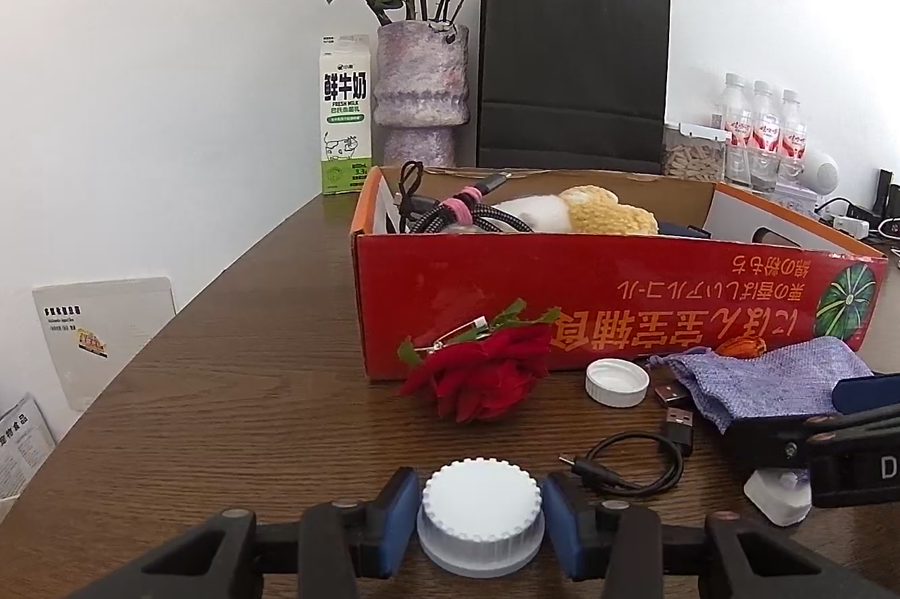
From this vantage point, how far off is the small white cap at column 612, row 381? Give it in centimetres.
22.6 centimetres
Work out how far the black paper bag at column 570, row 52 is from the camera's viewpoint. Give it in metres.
0.578 metres
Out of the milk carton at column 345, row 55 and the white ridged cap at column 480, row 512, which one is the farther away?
The milk carton
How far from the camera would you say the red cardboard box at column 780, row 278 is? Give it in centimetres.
23.8 centimetres
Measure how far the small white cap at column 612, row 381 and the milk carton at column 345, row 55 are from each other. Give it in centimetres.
60.4 centimetres
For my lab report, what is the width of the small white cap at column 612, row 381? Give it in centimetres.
2.9 centimetres
